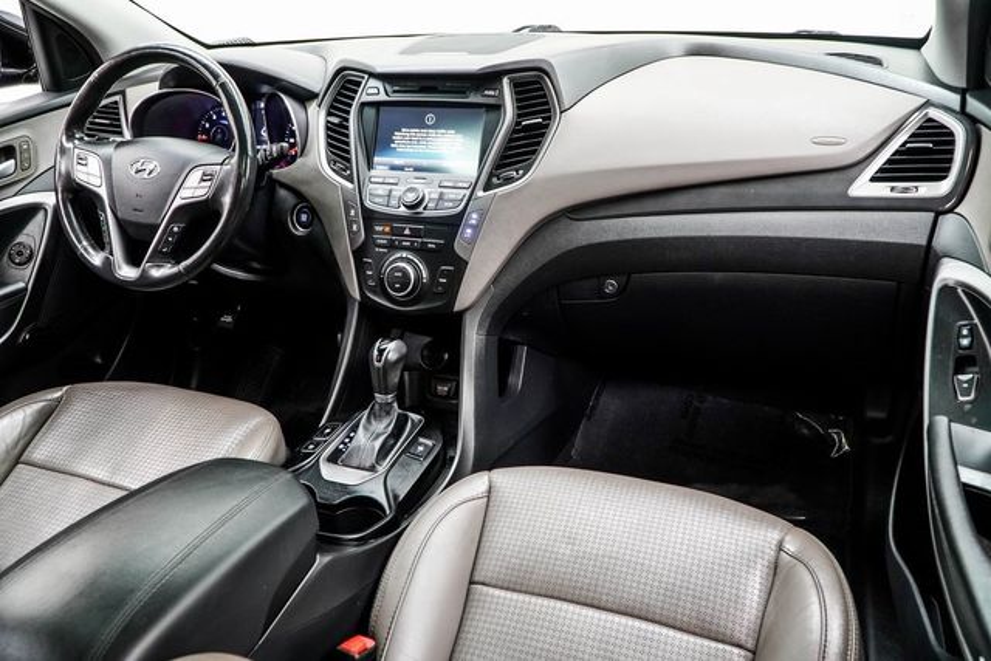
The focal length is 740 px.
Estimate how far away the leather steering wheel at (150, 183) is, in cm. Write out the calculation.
Endpoints: (156, 44), (156, 290)
True size ≈ 38.1 cm
Apparent size = 290 - 44 = 246 px
Depth = focal length * true size / apparent size = 740 * 38.1 / 246 = 114.6 cm
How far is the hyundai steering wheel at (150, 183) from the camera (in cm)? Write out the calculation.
Endpoints: (156, 44), (156, 290)
True size ≈ 38.1 cm
Apparent size = 290 - 44 = 246 px
Depth = focal length * true size / apparent size = 740 * 38.1 / 246 = 114.6 cm
